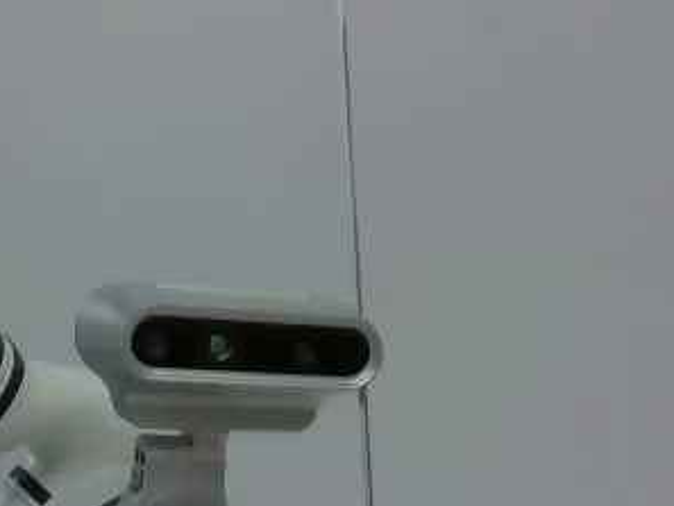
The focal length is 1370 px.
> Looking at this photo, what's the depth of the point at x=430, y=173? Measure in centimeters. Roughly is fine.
Roughly 87 centimeters
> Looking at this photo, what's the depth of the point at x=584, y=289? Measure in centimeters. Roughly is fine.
Roughly 88 centimeters
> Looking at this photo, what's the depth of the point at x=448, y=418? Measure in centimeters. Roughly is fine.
Roughly 88 centimeters
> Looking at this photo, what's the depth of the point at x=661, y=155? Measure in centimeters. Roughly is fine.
Roughly 88 centimeters
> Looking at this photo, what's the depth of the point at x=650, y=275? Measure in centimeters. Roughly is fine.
Roughly 88 centimeters
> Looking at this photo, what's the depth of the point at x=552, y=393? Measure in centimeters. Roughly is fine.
Roughly 88 centimeters
